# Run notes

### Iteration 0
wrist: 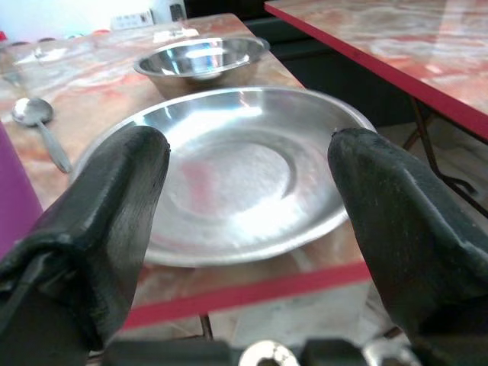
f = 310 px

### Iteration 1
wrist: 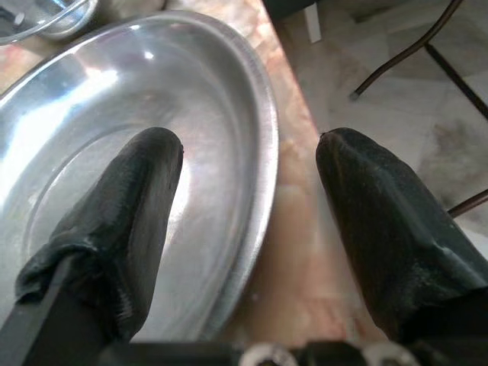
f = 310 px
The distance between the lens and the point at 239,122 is 12.8 cm.
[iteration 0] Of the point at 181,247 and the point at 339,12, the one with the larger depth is the point at 339,12.
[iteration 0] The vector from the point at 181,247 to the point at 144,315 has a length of 3.9 cm.
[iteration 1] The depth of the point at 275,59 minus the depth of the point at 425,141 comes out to -67.5 cm.
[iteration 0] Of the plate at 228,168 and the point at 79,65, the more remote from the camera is the point at 79,65.
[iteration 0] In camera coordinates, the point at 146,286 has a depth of 16.1 cm.
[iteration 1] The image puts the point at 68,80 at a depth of 18.2 cm.
